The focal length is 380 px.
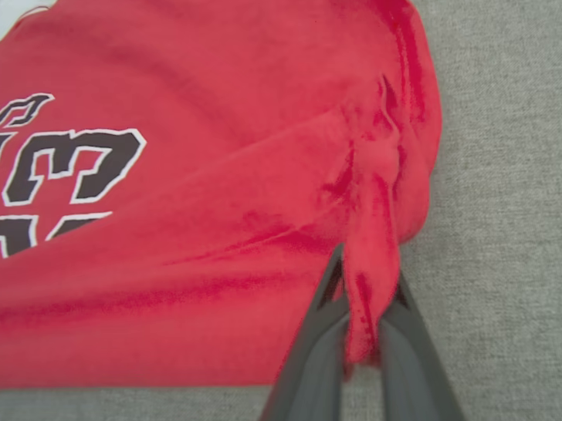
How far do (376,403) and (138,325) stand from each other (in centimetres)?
8.6

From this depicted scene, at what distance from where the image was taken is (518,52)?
0.478 ft

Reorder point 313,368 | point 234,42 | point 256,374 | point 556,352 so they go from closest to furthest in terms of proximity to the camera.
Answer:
point 313,368, point 556,352, point 256,374, point 234,42

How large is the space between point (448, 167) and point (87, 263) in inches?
5.56

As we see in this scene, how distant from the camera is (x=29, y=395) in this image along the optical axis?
0.16 m

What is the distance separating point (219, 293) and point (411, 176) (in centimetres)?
7.7

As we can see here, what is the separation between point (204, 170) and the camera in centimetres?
15.4

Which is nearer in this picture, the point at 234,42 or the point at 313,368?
the point at 313,368

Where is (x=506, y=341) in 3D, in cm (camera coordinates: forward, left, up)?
(10.2, -6.6, -3.9)

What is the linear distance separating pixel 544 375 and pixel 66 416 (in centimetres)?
16.3

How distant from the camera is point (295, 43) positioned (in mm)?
178

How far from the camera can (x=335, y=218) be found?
4.88 inches

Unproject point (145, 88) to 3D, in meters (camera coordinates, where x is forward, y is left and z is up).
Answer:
(0.203, 0.066, 0.060)

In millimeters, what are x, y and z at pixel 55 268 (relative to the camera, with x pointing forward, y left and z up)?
(163, 87, -23)

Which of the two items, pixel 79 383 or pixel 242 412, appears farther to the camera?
pixel 79 383

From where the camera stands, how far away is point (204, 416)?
0.13 m

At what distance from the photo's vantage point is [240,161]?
0.15m

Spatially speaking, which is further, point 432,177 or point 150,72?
point 150,72

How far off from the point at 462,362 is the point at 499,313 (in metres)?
0.02

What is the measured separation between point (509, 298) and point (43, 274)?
171mm

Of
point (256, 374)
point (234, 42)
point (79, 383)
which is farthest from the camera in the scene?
point (234, 42)

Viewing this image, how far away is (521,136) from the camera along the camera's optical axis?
12.8 centimetres

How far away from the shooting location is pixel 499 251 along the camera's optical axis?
11.3cm
